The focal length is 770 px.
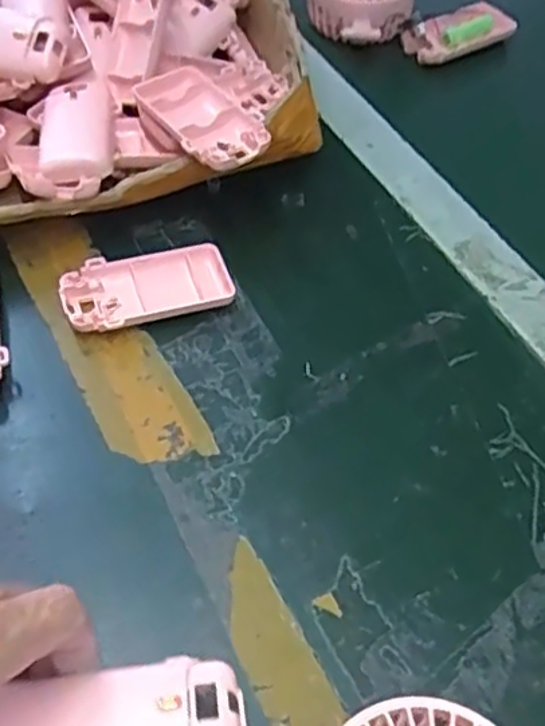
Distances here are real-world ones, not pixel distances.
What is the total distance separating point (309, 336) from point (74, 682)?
23.1 cm

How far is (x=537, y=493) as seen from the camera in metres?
0.388

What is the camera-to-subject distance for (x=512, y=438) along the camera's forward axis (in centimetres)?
40.9

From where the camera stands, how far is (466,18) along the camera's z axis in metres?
0.676

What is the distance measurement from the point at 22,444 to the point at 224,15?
1.146 ft

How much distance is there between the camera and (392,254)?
49.5 centimetres

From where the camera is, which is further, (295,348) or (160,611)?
(295,348)

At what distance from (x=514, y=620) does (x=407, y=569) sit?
0.171 feet

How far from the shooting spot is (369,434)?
1.331 ft

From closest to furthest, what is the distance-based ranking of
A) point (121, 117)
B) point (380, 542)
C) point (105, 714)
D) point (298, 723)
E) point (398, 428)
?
point (105, 714), point (298, 723), point (380, 542), point (398, 428), point (121, 117)

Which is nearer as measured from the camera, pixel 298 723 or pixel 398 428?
pixel 298 723

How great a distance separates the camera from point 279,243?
49.9 centimetres

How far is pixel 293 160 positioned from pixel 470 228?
0.424 feet

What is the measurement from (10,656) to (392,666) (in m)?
0.166

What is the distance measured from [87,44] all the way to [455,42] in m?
0.303

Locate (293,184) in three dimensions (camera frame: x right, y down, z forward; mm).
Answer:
(14, -121, 530)

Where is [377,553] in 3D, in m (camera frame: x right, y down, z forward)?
(0.050, 0.090, 0.362)

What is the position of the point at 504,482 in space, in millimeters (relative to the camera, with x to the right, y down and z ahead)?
(118, 61, 391)

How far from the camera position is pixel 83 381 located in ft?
1.374

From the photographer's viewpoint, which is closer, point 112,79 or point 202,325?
point 202,325

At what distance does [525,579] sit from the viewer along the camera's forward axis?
358 mm

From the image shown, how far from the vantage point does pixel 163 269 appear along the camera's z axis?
18.31 inches

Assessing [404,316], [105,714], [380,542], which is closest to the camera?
[105,714]
